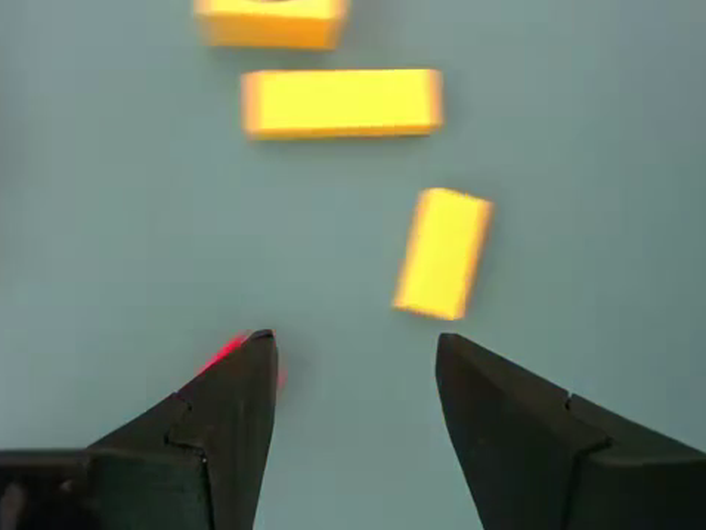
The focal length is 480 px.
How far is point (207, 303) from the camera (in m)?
0.233
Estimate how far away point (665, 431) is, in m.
0.255
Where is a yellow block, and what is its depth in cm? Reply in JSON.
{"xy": [303, 104], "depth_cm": 22.6}
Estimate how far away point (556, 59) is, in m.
0.256
